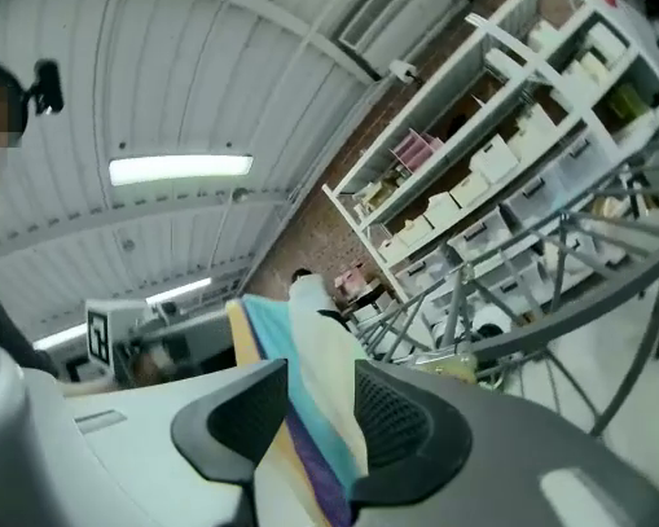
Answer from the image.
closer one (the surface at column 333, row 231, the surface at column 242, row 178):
the surface at column 242, row 178
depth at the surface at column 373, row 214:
1.63 meters
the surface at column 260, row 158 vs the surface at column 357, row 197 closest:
the surface at column 357, row 197
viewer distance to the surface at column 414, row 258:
2.03 meters
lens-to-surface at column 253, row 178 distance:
2.34 meters
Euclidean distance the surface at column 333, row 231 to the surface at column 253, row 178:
1.30 meters
